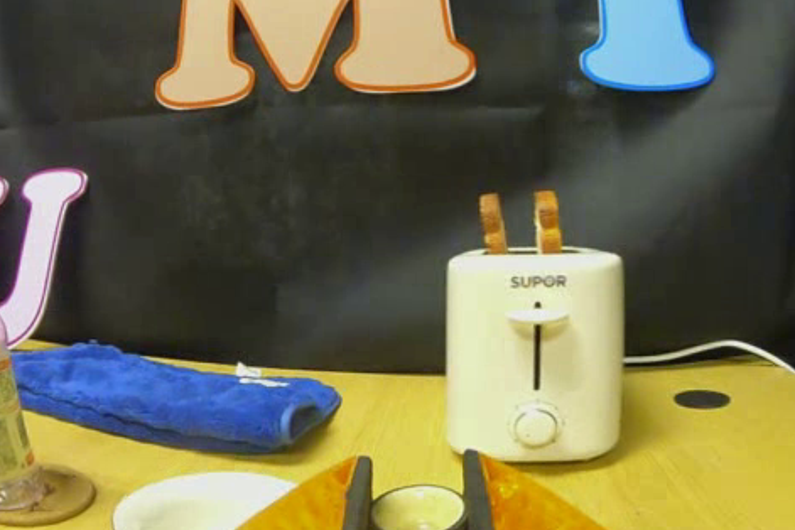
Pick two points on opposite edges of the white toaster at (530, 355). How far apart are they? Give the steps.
Actual size ≈ 13.3 cm
Opposite edges: (446, 355), (621, 355)
Size in pixels = 621 - 446 = 175 px
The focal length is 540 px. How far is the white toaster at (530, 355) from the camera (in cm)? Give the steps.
Distance = focal length × actual size / size in pixels = 540 × 13.3 / 175 = 41.0 cm
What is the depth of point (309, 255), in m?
0.69
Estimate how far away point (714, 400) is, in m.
0.50
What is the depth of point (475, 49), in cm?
64.5
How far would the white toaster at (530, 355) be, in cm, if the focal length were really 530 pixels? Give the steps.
Distance = focal length × actual size / size in pixels = 530 × 13.3 / 175 = 40.3 cm
